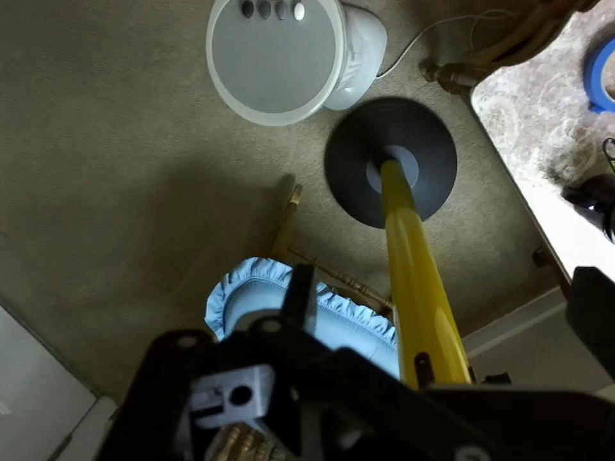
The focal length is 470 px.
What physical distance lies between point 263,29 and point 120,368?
4.542 feet

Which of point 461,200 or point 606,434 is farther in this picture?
point 461,200

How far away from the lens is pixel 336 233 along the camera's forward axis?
133.7 centimetres

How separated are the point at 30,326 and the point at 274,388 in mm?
1698

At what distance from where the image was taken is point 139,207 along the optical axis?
1.379 m

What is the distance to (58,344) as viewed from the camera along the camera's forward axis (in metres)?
1.574

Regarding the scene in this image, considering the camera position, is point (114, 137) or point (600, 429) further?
point (114, 137)

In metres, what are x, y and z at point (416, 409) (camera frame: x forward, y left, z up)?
(0.078, -0.018, -0.030)

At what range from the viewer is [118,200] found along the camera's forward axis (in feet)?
4.525

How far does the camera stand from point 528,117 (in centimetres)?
65.3

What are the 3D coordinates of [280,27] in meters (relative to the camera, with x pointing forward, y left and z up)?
(0.499, 0.028, 0.213)

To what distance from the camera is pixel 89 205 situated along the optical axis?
1393 mm

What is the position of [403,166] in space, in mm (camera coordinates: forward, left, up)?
(1208, -252, 167)

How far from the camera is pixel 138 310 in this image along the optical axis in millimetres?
1505

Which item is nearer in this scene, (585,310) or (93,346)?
(585,310)

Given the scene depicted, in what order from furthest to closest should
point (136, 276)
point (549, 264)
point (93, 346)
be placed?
point (93, 346)
point (136, 276)
point (549, 264)

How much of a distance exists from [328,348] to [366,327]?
85.6 cm

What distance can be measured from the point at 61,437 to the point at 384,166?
1226 millimetres

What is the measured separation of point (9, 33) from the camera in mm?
1247

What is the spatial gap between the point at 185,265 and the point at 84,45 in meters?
0.630

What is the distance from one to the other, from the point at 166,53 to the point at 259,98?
0.827m

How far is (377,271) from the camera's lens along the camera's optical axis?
4.464 ft

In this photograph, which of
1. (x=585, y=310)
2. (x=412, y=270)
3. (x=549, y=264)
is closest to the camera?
(x=585, y=310)
